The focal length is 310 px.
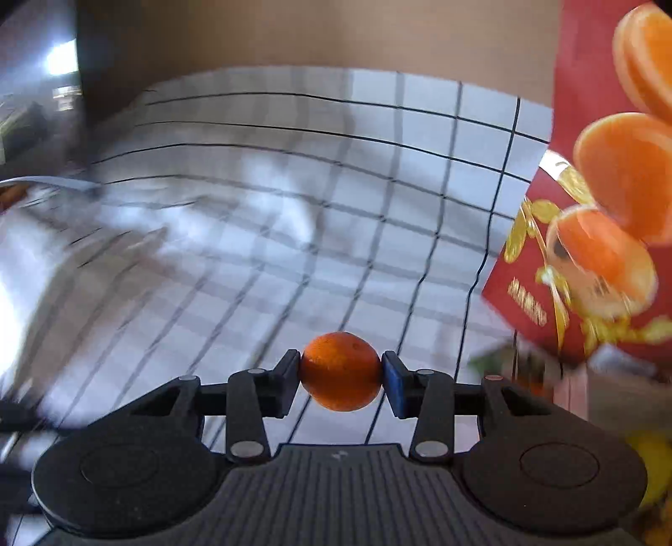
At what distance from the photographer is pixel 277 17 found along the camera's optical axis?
0.20m

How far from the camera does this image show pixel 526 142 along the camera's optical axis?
196 mm

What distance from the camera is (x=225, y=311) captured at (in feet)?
0.86

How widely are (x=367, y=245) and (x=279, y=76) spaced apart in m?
0.18

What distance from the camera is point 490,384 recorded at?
0.265ft

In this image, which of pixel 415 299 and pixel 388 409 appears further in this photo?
pixel 415 299

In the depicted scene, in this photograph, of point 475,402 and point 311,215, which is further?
point 311,215

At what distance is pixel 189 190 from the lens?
301mm

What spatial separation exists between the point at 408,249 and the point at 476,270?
0.204 ft

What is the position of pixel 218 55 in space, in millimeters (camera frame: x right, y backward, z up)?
(-125, -239, 234)

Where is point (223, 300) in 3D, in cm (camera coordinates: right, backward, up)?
(-10.6, -27.0, -1.5)

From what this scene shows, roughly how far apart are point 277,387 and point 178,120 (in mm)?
350

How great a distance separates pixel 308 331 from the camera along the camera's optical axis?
9.74 inches

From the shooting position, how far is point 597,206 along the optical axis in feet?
0.42

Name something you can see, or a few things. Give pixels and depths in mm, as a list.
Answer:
- small orange mandarin (341, 371): 119 mm
- checked cloth (293, 219): 255 mm
- brown wall (318, 33): 201 mm
- red box (596, 234): 136 mm

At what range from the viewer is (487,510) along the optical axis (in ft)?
0.12

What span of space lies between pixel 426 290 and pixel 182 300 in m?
0.22

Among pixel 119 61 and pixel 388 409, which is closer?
pixel 388 409
